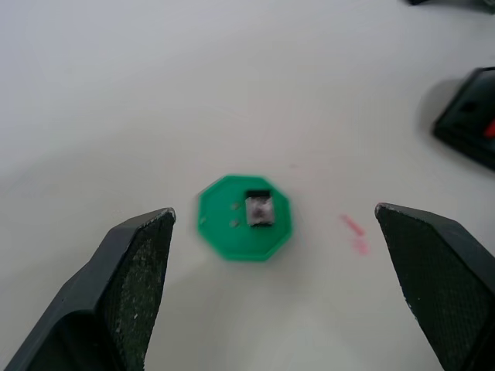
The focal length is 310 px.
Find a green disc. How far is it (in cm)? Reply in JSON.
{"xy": [224, 227], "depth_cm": 14.4}
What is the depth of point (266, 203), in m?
0.15
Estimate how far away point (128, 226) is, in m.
0.08
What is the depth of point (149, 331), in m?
0.07
